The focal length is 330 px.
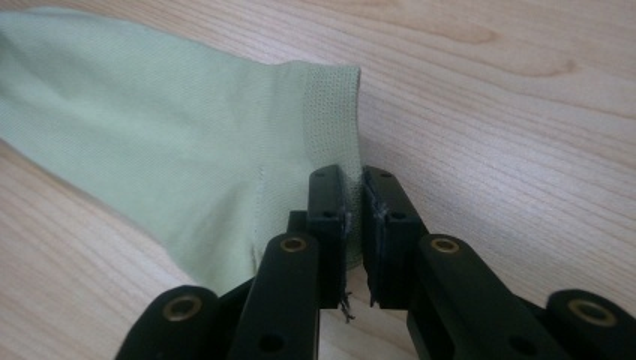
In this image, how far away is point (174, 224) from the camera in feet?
0.378

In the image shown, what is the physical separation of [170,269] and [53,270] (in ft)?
0.181

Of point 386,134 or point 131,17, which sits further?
point 131,17

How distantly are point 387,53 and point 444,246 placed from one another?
4.01 inches

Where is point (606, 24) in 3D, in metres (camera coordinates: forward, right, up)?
(0.138, 0.123, 0.066)

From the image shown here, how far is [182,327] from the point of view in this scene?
0.175 feet

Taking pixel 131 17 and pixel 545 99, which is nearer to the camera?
pixel 545 99

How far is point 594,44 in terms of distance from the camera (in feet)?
0.448

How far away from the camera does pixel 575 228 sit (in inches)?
4.85

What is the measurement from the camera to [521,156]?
0.427 feet

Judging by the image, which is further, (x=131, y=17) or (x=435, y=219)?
(x=131, y=17)

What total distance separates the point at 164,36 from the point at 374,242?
10.8 cm

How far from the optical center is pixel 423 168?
0.436 feet

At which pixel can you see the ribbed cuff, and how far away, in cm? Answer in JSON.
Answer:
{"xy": [330, 105], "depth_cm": 10.2}

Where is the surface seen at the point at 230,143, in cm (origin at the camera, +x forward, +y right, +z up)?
(11.7, -3.1, 1.3)

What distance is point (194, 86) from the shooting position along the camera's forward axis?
11.8 cm

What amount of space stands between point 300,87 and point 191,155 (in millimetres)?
48

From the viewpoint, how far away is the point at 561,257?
0.122 metres
